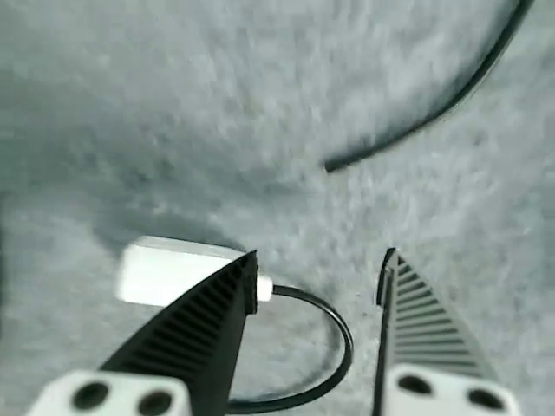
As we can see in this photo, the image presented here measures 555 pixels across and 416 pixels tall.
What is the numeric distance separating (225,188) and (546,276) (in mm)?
138

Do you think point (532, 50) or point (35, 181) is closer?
point (532, 50)

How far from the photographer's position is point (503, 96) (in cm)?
14.2

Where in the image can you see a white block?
[169, 269]

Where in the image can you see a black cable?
(349, 344)

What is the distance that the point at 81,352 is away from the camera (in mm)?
190

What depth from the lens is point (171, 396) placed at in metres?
0.073

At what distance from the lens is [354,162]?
0.500 ft

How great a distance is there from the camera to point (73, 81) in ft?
0.493

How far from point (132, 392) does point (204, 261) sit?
0.080m

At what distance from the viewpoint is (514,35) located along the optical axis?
136 mm

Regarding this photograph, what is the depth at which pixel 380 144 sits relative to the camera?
0.492ft

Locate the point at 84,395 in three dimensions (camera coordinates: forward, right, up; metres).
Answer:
(0.072, -0.036, -0.034)

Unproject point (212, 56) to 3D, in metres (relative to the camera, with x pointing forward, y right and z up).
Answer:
(0.144, -0.024, 0.056)

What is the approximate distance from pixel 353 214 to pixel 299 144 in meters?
0.036

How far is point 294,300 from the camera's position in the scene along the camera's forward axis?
0.173 m
